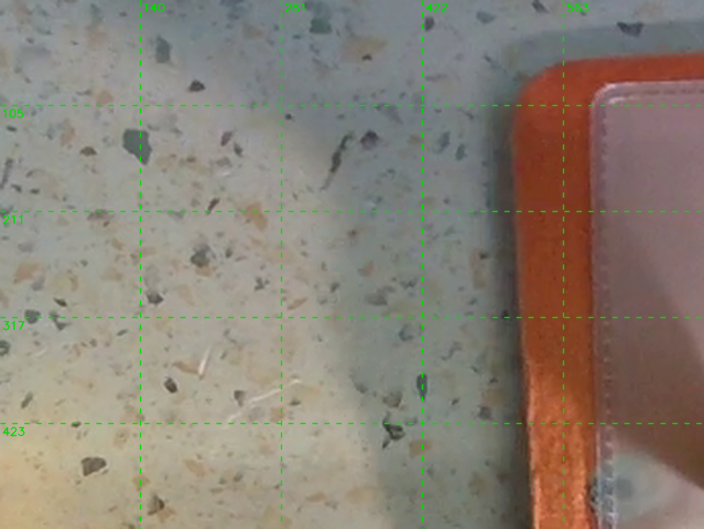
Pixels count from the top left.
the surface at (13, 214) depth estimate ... 9.6 centimetres
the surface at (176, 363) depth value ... 10.0 centimetres
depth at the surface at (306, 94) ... 9.7 centimetres
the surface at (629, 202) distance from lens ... 10.0 centimetres
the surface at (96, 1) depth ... 9.3 centimetres
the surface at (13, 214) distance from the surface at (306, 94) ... 3.9 centimetres
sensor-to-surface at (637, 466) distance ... 10.5 centimetres
